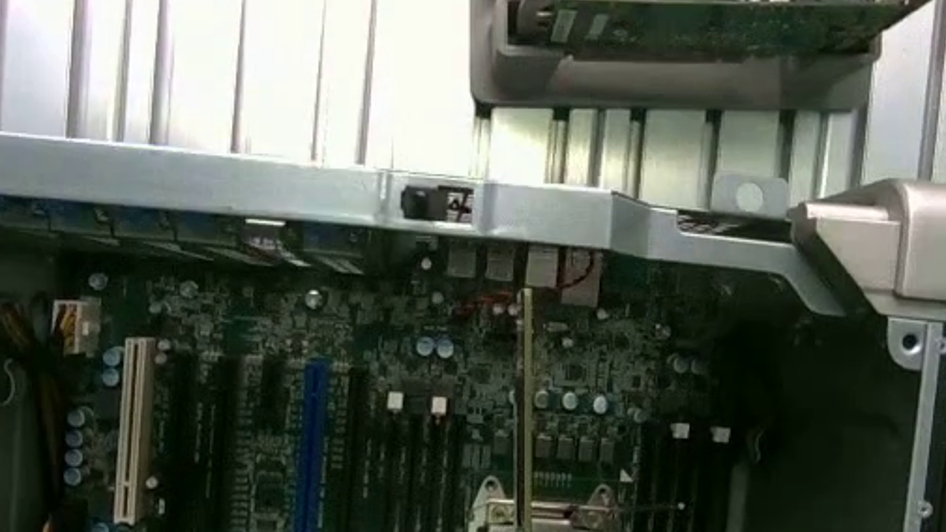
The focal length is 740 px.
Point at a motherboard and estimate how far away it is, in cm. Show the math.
Location: (289, 450)
Endpoints: (78, 503), (713, 478)
Apparent size = √((713 - 78)² + (503 - 478)²) = 635 px
True size ≈ 30.7 cm
Depth = focal length · true size / apparent size = 740 · 30.7 / 635 = 35.8 cm
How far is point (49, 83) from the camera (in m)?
0.354
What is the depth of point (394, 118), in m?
0.367
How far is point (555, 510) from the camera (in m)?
0.360
